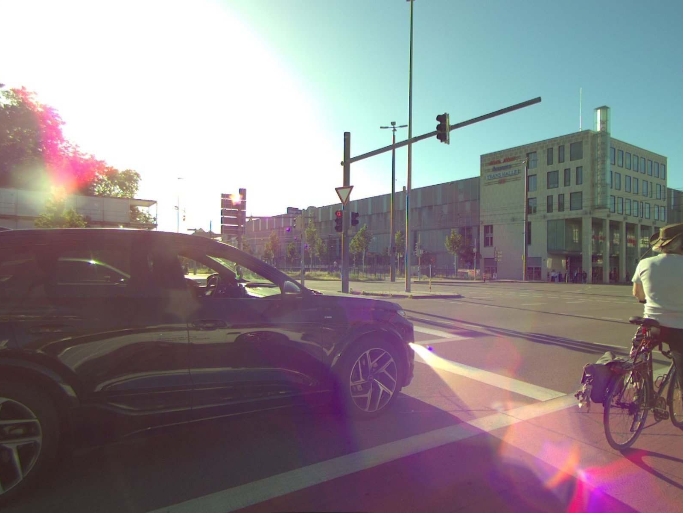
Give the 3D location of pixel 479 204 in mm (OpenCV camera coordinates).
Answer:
(24138, -8761, 74904)

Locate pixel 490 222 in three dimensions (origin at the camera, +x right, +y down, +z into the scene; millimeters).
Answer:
(25512, -5508, 73120)

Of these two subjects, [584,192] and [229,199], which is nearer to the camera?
[229,199]

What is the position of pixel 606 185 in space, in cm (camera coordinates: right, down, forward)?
(3998, -1031, 6521)

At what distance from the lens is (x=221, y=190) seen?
1273 inches

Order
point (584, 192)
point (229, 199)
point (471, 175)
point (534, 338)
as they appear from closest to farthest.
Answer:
1. point (534, 338)
2. point (229, 199)
3. point (584, 192)
4. point (471, 175)

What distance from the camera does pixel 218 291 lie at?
4754 mm

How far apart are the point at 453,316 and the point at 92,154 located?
67.2 meters

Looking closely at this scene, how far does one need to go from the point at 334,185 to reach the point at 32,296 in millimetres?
14354

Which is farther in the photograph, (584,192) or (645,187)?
(645,187)

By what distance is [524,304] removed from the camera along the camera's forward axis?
47.7 feet

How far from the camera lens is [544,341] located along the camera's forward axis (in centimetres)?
798

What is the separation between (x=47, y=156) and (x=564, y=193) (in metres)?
68.5

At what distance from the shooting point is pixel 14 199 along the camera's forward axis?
39326 mm

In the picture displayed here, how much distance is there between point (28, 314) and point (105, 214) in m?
47.6

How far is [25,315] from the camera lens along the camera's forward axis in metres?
2.50

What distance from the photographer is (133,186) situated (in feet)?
213

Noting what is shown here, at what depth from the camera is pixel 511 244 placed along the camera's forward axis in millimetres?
70098

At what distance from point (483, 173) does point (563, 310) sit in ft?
216

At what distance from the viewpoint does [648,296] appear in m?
3.61

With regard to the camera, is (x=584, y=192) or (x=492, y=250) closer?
(x=584, y=192)

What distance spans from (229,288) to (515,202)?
71.9 meters

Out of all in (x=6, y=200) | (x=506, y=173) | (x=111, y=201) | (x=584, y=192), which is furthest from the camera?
(x=506, y=173)
